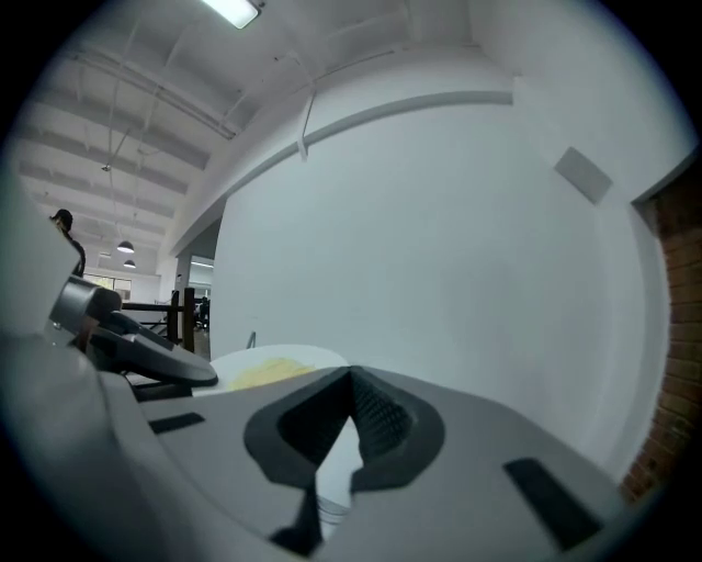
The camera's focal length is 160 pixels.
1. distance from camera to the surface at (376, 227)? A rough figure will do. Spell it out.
Five hundred ninety-four millimetres.
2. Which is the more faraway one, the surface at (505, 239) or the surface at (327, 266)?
The surface at (327, 266).
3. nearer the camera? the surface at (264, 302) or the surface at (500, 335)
The surface at (500, 335).
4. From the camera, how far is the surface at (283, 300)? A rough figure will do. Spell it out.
Seven hundred forty-eight millimetres.
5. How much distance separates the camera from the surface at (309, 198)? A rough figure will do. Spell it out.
Seven hundred sixty-four millimetres.
